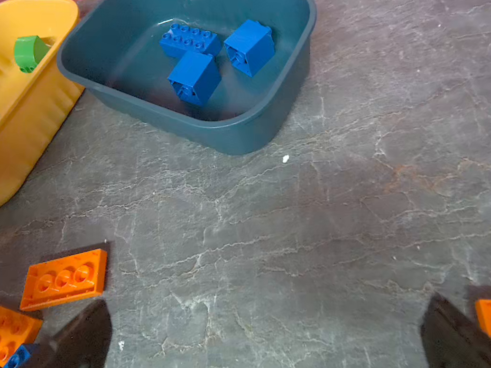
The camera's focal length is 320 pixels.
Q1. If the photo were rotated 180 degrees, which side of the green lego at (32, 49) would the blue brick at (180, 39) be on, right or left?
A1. Left.

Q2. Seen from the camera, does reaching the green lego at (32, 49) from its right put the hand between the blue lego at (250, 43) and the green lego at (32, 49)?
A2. Yes.

